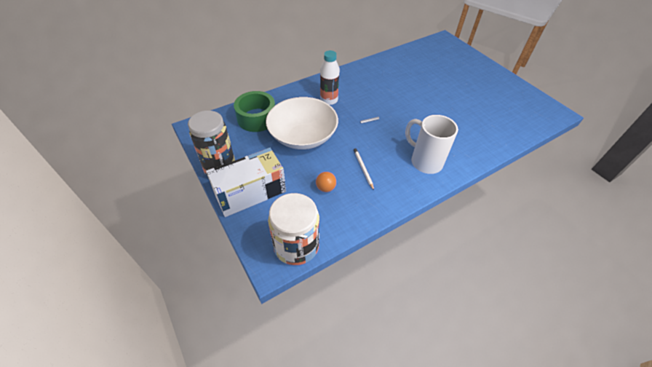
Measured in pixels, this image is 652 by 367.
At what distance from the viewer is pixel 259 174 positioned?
67.9 cm

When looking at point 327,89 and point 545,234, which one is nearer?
point 327,89

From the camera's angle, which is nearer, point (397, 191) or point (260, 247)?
point (260, 247)

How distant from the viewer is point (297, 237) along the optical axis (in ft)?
1.868

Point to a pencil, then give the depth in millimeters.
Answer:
[364, 168], 783 millimeters

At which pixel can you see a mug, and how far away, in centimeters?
(431, 145), 72.6 centimeters

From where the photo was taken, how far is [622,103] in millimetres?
2112

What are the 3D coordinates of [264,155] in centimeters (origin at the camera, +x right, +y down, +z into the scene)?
(-12.3, -5.6, 71.0)

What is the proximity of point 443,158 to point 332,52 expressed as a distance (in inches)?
14.24

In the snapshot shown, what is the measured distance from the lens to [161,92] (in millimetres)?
2102

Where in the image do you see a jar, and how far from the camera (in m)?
(210,139), 0.671 m

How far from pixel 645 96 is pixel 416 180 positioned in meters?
2.289

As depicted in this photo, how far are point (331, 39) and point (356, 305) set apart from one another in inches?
74.37

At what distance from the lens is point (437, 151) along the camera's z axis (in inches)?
28.83

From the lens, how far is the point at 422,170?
785 millimetres

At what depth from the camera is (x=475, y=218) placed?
1584mm

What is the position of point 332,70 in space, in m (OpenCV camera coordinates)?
(0.017, -0.271, 0.856)

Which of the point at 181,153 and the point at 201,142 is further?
the point at 181,153

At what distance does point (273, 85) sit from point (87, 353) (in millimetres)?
1819

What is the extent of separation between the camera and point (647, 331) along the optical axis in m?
1.288
